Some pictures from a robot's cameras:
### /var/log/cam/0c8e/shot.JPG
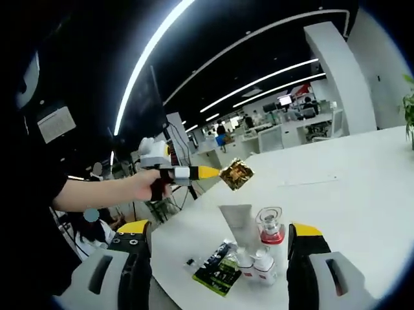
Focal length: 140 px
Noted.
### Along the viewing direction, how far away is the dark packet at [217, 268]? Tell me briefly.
0.26m from the camera.

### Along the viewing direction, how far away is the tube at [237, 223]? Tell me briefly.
That's 0.21m.

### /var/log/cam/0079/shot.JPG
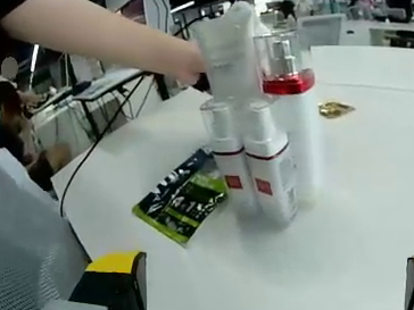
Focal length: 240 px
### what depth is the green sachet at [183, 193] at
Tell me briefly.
I'd say 0.30m.

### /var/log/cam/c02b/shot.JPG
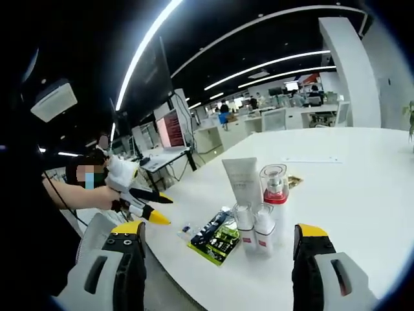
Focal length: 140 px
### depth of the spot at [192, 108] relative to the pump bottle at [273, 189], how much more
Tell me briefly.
Roughly 5.08m farther from the camera.

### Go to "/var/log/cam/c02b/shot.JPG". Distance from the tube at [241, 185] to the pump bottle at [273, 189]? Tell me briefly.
Roughly 0.06m.

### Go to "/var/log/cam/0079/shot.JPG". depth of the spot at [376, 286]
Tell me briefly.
Roughly 0.13m from the viewpoint.

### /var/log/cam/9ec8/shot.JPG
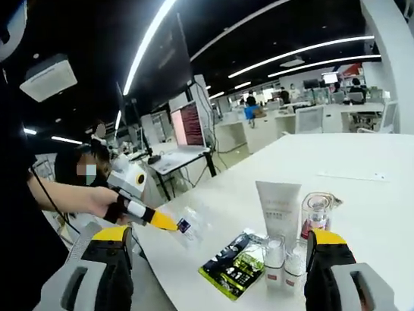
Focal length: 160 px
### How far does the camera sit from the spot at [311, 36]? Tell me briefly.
Roughly 2.66m.

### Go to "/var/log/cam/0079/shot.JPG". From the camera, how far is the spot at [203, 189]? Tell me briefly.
0.30m, roughly.

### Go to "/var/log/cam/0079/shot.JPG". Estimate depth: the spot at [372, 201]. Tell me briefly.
Close to 0.19m.

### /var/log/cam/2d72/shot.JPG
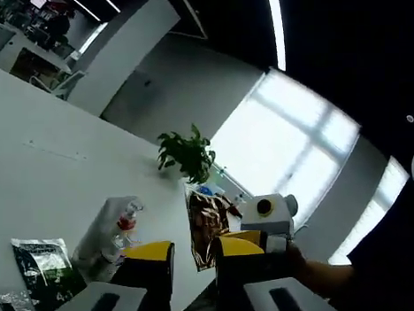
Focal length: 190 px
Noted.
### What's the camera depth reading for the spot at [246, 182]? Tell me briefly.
Maybe 2.49m.

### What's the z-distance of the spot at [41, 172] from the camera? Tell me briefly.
That's 0.34m.

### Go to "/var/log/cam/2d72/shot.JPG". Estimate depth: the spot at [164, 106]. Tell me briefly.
Close to 3.12m.

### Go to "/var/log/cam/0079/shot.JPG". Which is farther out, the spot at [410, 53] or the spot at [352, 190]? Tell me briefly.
That would be the spot at [410, 53].

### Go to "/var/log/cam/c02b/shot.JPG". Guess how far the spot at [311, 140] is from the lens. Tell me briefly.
Somewhere near 0.65m.

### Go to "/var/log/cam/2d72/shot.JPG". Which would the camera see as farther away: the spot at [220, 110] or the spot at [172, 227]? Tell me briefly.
The spot at [220, 110] is further.

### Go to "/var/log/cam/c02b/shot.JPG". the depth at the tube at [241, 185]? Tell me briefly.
Maybe 0.22m.

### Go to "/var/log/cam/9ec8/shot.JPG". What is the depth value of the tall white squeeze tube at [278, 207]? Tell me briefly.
0.18m or so.

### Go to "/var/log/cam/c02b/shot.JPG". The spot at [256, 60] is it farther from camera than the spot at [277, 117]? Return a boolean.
true

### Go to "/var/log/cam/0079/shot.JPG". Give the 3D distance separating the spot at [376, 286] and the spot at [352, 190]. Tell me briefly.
About 0.11m apart.

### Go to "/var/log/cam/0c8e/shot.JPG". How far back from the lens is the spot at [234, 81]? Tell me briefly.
It's about 4.10m away.

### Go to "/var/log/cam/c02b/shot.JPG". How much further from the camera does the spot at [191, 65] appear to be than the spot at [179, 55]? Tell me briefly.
That's about 0.65m.

